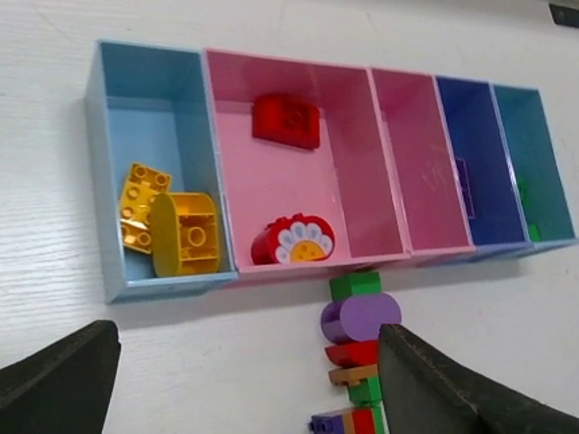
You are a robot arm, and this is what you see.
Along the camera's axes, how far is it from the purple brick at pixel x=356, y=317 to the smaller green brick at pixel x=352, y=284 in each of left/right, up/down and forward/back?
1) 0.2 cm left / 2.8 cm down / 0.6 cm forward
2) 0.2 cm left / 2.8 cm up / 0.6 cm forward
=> 2) 0.2 cm left / 2.8 cm up / 0.6 cm forward
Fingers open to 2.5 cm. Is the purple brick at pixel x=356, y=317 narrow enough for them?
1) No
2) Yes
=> 1) No
